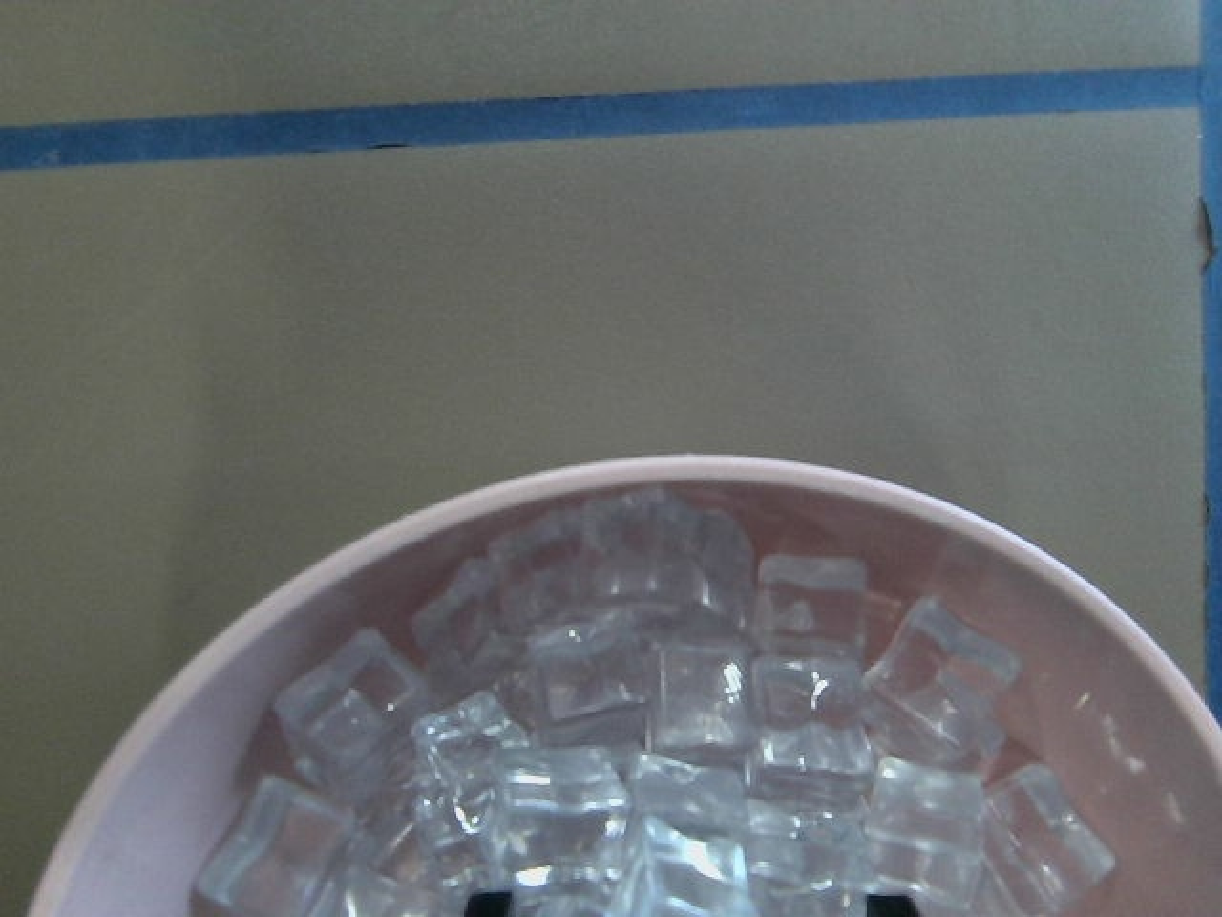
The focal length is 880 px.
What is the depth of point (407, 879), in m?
0.178
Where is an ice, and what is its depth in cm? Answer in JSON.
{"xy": [270, 870], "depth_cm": 17.4}
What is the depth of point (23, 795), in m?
0.222
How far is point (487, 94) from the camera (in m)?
0.215
